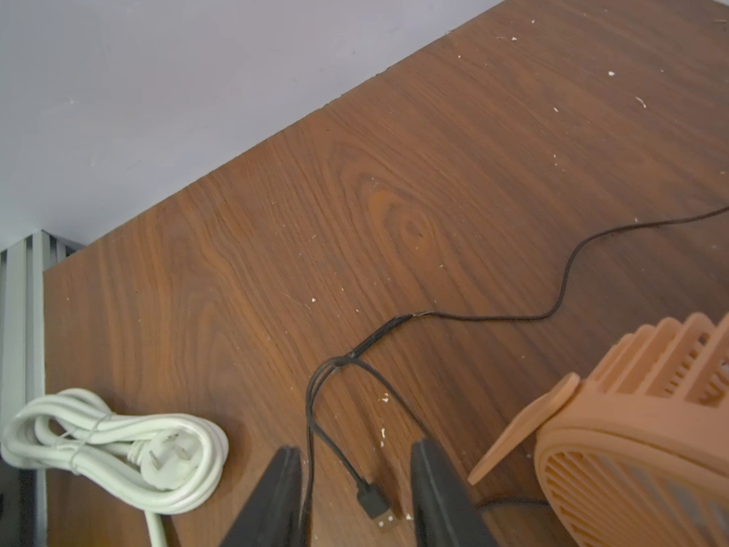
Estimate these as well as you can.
A string stretched from the loose USB plug at (378, 510) to point (366, 489) would measure 12 millimetres.
The loose USB plug at (378, 510) has a depth from the camera of 193 millimetres.
The camera is separated from point (263, 507) by 71 millimetres.
The z-distance from the camera to point (366, 489) is 197 millimetres.
